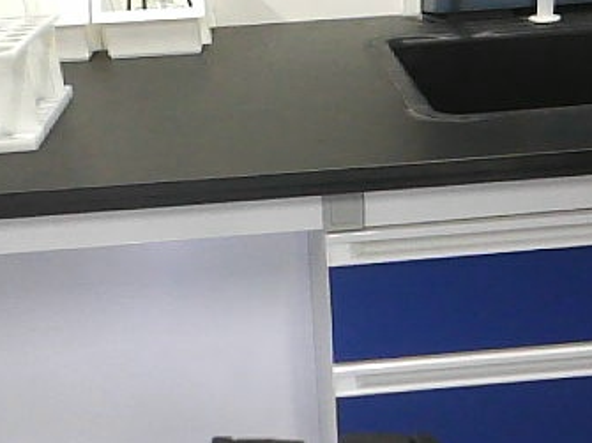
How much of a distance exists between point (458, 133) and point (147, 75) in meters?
0.480

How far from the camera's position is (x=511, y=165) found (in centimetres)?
77.0

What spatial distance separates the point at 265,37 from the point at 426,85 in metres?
0.256

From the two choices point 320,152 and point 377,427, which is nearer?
point 320,152

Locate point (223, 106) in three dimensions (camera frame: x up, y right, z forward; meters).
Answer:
(0.127, -0.080, 0.982)

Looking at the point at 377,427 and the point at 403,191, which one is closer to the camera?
the point at 403,191

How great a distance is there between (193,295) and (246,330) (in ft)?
0.308

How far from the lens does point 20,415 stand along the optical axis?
4.235 ft

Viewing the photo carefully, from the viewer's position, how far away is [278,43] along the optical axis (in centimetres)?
129.6

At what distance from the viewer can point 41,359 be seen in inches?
49.52

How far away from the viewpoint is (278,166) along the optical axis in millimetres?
780

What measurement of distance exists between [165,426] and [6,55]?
2.189 feet

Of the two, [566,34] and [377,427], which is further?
[566,34]

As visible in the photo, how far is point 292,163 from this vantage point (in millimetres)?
788

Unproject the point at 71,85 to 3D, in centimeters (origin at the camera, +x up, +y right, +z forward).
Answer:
(17.1, -28.2, 112.7)

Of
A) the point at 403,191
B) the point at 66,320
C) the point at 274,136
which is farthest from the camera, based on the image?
the point at 66,320

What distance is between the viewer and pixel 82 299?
1.226 m

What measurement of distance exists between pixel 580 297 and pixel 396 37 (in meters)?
0.569

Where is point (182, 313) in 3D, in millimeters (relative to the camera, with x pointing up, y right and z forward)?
(-131, -160, 1242)

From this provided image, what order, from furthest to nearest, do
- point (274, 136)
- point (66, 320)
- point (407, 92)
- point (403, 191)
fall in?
point (66, 320), point (407, 92), point (274, 136), point (403, 191)

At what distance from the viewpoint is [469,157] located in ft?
2.531

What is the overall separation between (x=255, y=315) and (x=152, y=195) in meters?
0.510

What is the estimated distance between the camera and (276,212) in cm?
79.5
